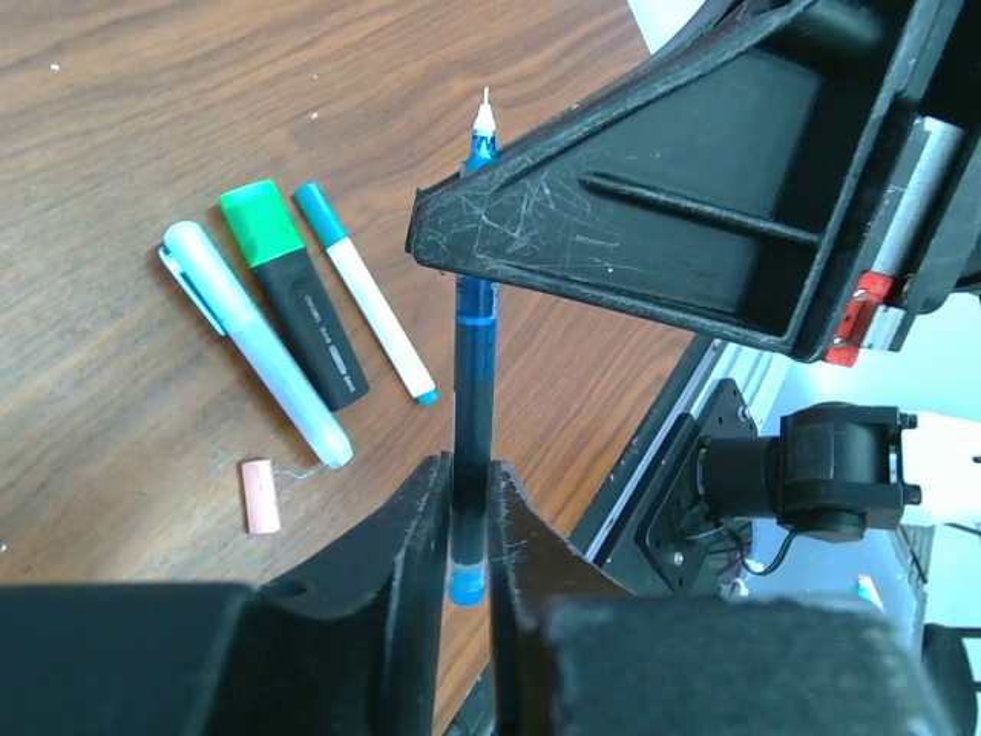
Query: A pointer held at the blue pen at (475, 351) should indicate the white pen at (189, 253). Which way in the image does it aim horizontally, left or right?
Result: left
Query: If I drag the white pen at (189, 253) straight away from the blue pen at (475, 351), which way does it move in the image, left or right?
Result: left
